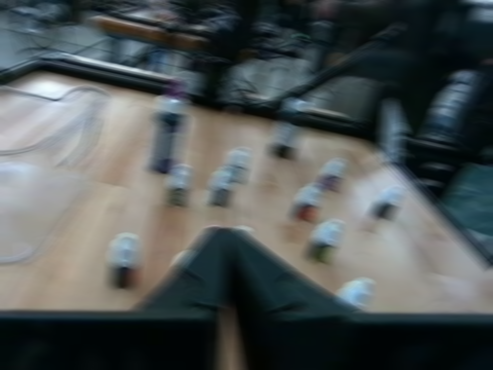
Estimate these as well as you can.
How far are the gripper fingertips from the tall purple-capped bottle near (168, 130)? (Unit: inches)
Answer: 12.2
